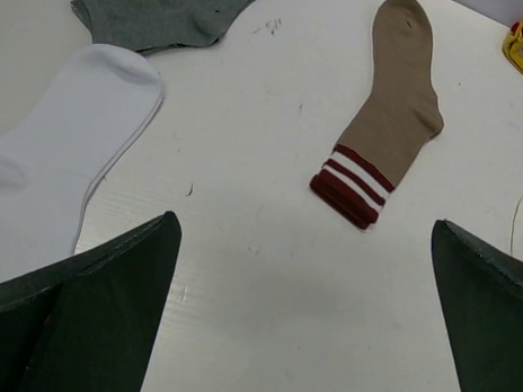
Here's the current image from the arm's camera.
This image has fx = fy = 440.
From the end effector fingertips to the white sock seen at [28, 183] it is 295mm.
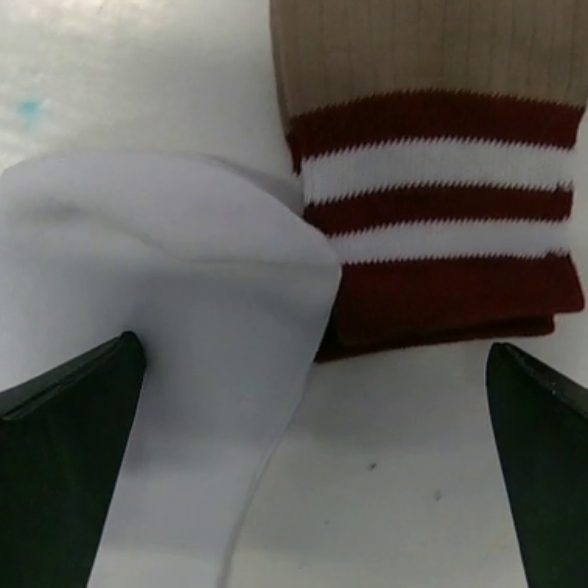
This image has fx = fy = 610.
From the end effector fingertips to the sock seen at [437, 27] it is 81mm.
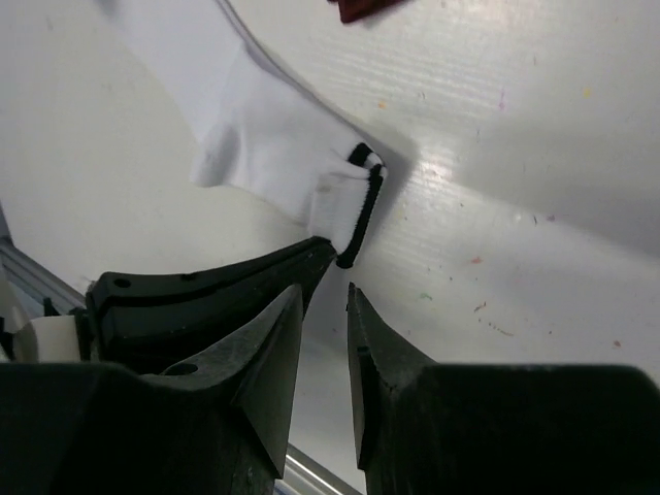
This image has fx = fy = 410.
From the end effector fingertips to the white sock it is 136mm.
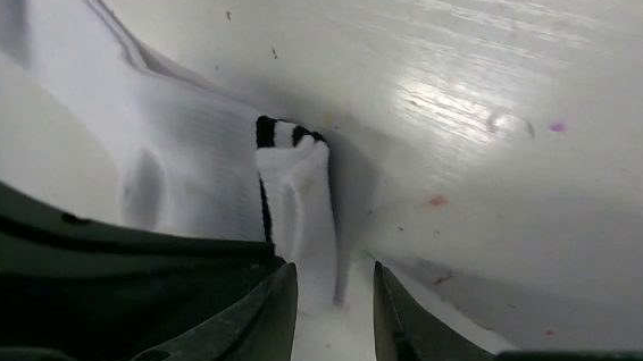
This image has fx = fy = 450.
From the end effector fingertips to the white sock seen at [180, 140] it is 113mm.
